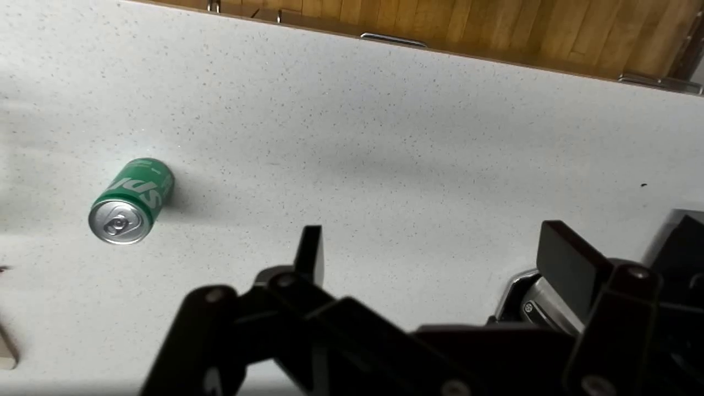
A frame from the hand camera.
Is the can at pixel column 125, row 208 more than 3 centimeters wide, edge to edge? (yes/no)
Yes.
